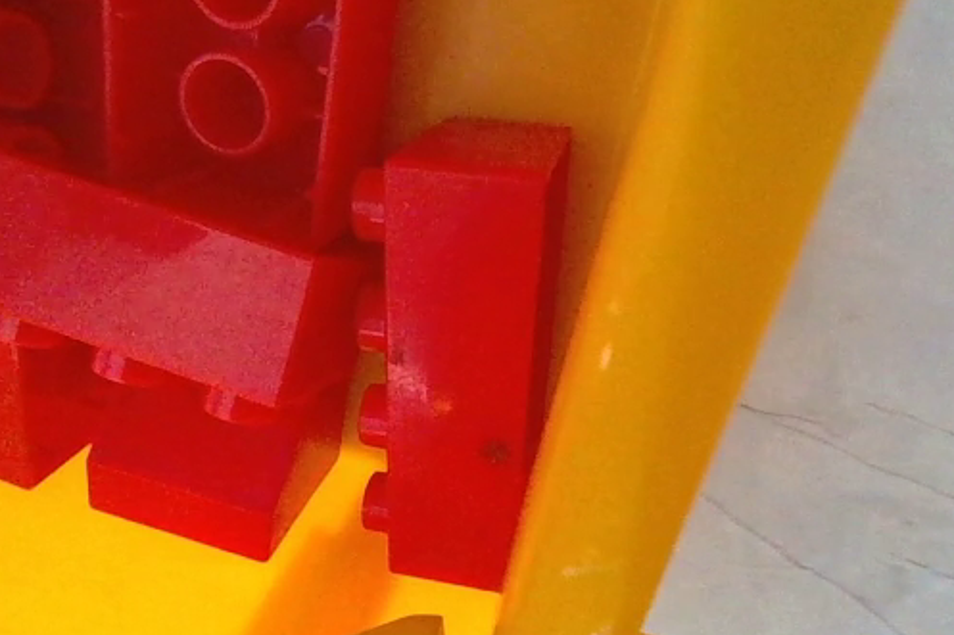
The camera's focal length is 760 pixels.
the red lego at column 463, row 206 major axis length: 6 cm.
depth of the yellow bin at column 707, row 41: 5 cm.
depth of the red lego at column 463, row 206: 9 cm.
